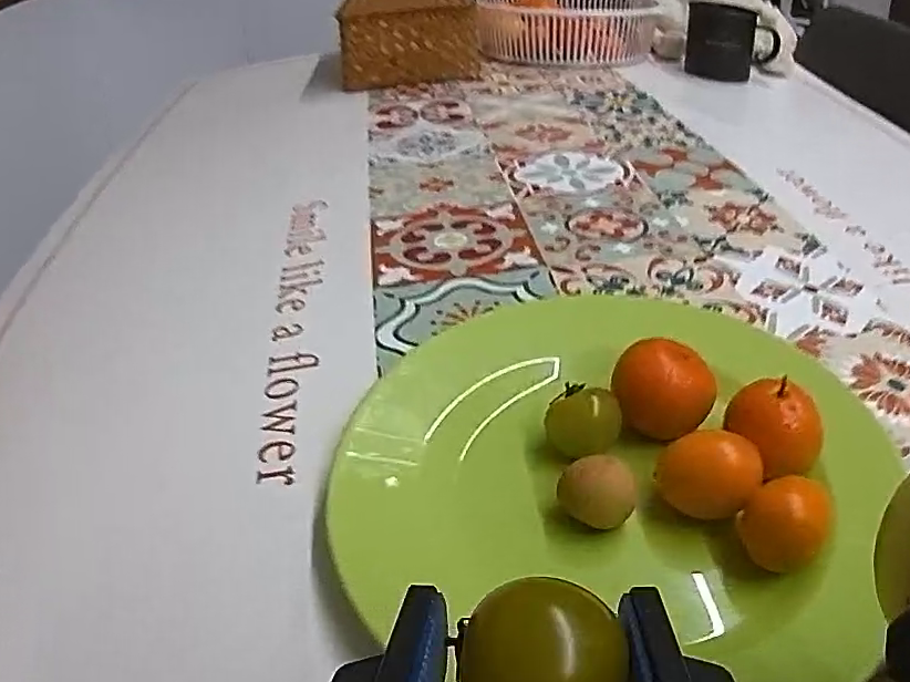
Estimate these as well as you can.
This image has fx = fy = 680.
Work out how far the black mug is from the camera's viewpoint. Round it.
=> The black mug sits about 69 centimeters away.
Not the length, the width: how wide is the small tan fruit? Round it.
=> My estimate is 3 centimeters.
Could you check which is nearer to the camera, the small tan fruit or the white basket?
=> That would be the small tan fruit.
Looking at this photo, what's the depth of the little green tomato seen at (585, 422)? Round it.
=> The camera is 25 centimeters from the little green tomato seen at (585, 422).
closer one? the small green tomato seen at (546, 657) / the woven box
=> That would be the small green tomato.
